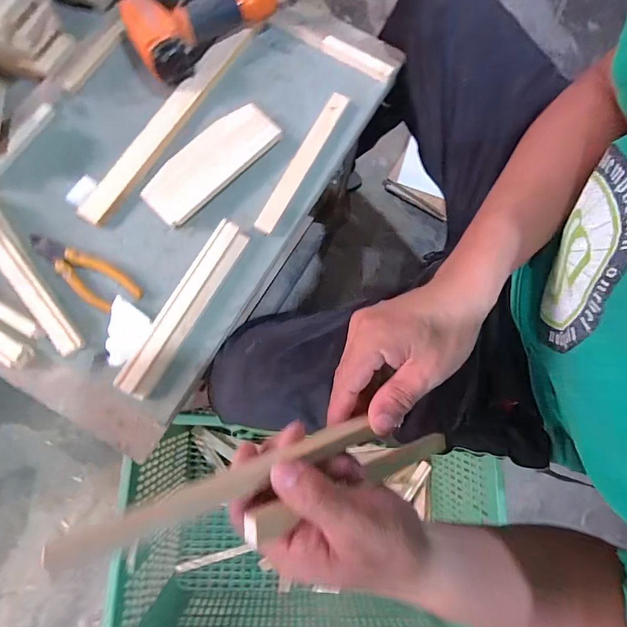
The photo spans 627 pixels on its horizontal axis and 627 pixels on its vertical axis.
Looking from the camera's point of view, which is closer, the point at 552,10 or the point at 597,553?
the point at 597,553

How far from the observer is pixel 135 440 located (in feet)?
1.34

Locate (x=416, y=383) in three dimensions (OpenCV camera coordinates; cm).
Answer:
(7.2, 4.9, 24.8)

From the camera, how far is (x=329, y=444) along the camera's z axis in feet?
0.79

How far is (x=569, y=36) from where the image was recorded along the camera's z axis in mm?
1127

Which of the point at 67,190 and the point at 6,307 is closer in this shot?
the point at 6,307

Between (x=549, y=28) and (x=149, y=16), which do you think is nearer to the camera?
(x=149, y=16)

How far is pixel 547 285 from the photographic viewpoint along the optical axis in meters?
0.32

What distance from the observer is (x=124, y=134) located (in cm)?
49.3

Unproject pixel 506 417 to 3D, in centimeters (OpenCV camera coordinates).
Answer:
(21.2, 11.4, 38.9)

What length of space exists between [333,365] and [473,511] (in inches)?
18.69

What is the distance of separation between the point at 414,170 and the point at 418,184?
3.9 centimetres

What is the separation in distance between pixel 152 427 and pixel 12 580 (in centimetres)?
70.1

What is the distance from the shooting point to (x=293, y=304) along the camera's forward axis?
35.32 inches

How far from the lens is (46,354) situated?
404mm

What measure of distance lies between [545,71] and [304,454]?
20.66 inches

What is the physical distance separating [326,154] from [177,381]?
1.164 feet

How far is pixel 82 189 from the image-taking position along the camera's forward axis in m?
0.45

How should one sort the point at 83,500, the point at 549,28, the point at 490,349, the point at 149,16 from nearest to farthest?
the point at 490,349
the point at 149,16
the point at 83,500
the point at 549,28

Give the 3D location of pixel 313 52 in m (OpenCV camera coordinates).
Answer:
(0.000, -0.379, 0.513)

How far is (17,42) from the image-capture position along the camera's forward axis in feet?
1.45

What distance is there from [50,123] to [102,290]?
25.5 centimetres

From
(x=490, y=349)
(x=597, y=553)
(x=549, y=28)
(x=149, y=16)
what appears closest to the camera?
(x=597, y=553)
